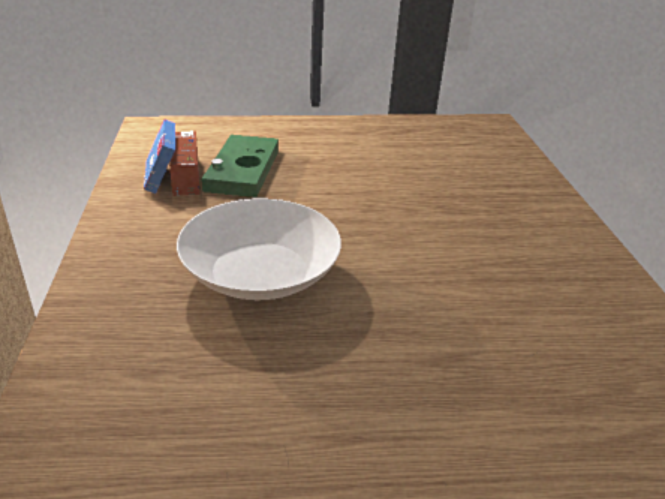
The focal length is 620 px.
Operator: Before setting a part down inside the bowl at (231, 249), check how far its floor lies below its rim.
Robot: 44mm
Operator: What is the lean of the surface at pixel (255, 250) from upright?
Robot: 89 degrees
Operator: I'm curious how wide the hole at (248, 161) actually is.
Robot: 42mm
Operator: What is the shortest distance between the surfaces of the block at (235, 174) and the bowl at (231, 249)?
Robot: 98mm
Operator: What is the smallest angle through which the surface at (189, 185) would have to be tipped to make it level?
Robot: 90 degrees
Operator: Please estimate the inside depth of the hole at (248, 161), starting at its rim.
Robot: 18mm
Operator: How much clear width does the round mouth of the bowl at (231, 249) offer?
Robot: 193mm
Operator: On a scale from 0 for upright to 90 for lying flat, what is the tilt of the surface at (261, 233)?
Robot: 51 degrees
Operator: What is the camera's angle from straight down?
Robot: 55 degrees
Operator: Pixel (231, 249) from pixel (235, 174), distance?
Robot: 178mm
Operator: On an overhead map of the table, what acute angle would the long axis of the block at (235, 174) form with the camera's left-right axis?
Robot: 82 degrees
